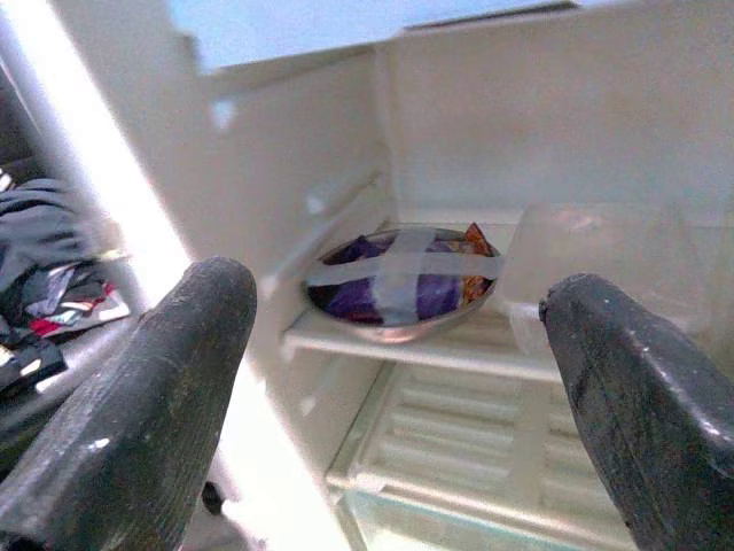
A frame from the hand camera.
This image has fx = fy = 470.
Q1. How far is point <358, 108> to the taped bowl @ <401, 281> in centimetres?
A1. 19.7

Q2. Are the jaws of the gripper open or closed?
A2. The jaws of the gripper are open.

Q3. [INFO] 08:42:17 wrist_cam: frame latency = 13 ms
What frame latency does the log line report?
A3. The log line reports a frame latency of 13 ms.

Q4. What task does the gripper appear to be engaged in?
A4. The gripper appears to be placing an item into a refrigerator or retrieving one from it.

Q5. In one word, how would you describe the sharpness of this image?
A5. Blurry

